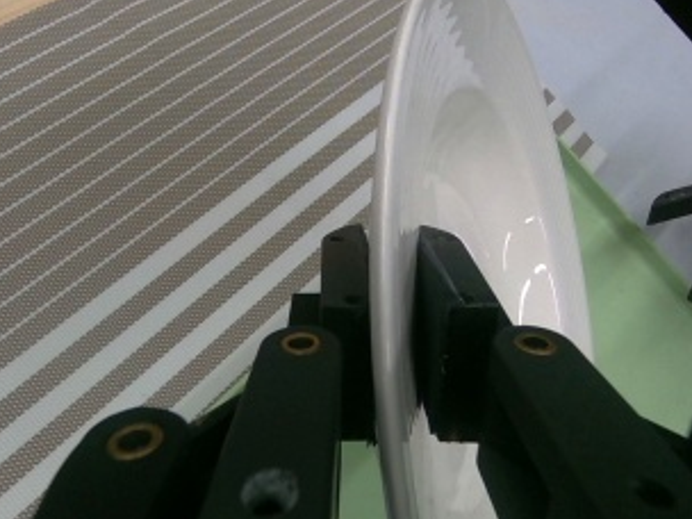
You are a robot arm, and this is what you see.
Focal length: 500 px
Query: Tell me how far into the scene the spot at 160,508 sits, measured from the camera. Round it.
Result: The camera is 5 centimetres from the spot at 160,508.
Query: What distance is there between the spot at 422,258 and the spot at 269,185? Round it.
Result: Approximately 21 centimetres.
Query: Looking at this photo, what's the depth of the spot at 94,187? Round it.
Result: About 26 centimetres from the camera.
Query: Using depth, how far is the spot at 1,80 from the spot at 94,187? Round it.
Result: I get 8 centimetres.
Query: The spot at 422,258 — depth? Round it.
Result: 10 centimetres.
